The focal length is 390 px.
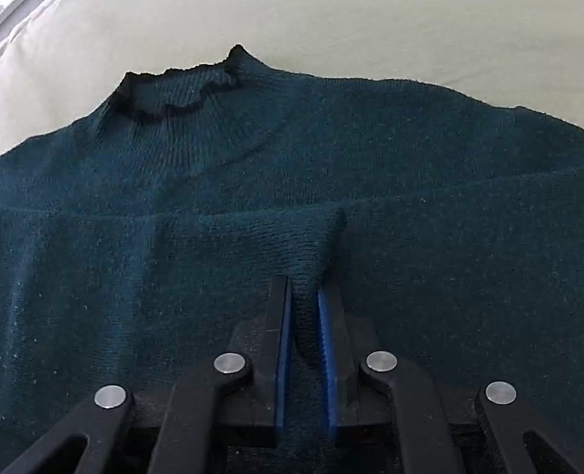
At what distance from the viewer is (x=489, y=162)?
160 mm

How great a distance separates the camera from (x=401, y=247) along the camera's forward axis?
153 millimetres

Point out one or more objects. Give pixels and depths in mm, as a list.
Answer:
- dark green sweater (201,238): 182 mm

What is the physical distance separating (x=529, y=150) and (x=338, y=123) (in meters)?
0.100

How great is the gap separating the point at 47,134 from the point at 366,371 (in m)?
0.299

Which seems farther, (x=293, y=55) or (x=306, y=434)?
(x=293, y=55)

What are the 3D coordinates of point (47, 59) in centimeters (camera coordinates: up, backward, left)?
(21.1, -37.2, 31.1)

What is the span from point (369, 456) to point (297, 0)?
314mm

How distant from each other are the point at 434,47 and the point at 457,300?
0.539 ft

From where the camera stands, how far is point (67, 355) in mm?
160

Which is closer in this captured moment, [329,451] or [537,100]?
[329,451]

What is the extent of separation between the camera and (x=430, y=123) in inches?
7.01

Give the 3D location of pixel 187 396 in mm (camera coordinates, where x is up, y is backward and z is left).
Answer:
(-33, -72, 21)

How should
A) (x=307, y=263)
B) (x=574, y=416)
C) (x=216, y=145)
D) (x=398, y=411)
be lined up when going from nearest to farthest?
(x=398, y=411) < (x=574, y=416) < (x=307, y=263) < (x=216, y=145)

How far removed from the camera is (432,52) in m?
0.209

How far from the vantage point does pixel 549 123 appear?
0.524ft

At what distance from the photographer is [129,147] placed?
22.9cm

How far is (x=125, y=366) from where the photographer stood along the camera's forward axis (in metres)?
0.154
